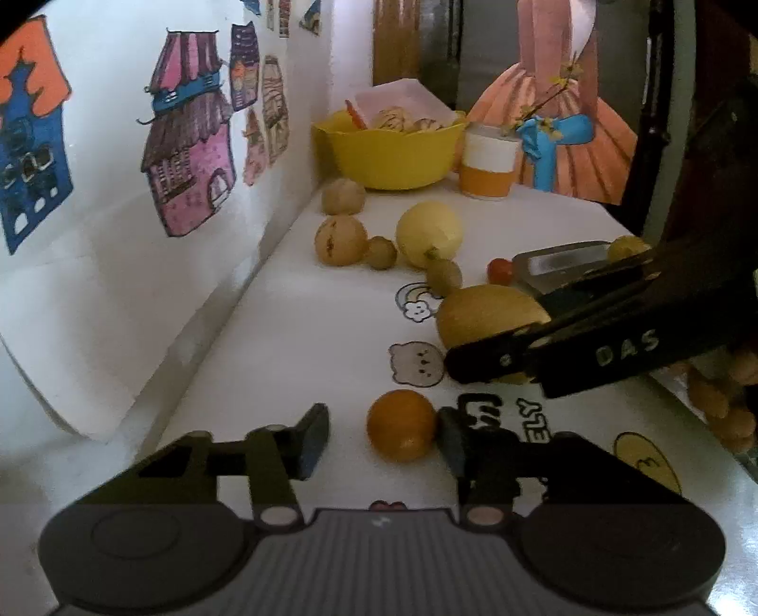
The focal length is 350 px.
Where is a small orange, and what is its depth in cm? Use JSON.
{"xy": [401, 425], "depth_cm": 14.2}
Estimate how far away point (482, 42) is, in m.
0.58
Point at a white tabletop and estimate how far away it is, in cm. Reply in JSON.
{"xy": [293, 341], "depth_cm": 21.5}
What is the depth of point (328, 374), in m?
0.20
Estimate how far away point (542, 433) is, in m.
0.17
